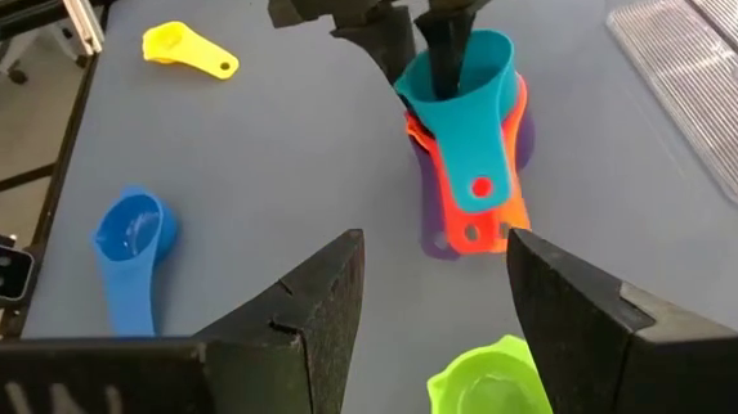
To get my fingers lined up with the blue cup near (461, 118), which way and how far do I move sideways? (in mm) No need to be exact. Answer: 19 millimeters to the right
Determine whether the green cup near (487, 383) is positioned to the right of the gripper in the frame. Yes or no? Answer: yes
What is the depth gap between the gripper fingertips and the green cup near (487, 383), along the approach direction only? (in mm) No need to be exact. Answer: 90 millimeters
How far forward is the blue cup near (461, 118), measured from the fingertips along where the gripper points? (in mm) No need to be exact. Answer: 140 millimeters
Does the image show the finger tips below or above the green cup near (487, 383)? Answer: above
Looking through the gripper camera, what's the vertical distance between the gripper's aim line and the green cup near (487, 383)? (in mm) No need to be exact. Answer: 135 millimeters down
